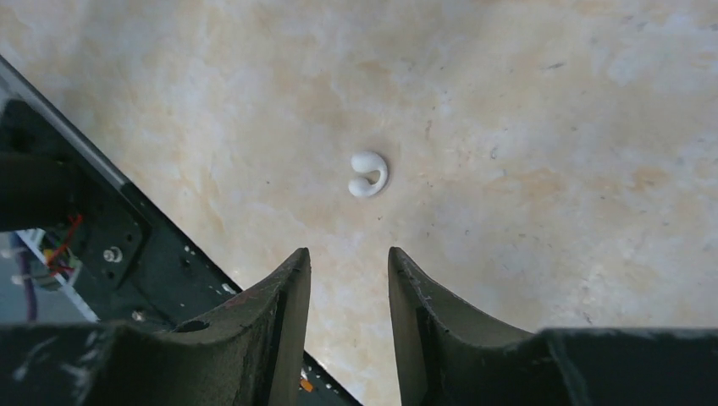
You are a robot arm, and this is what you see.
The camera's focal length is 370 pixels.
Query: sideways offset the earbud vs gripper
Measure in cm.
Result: 1.9 centimeters to the right
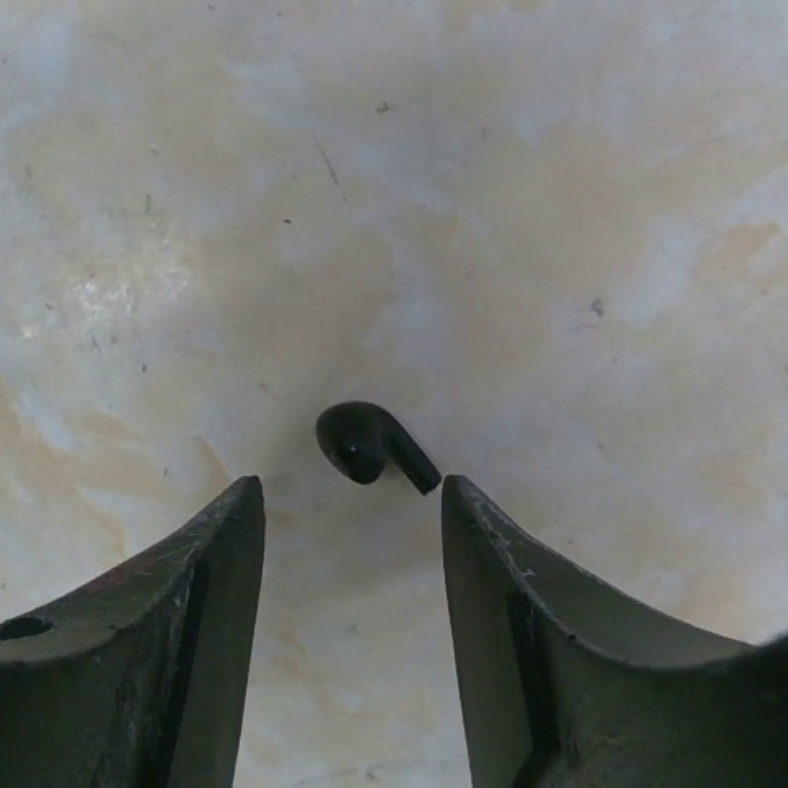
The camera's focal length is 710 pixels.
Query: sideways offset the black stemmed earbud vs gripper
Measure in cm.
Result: 0.5 centimeters to the right
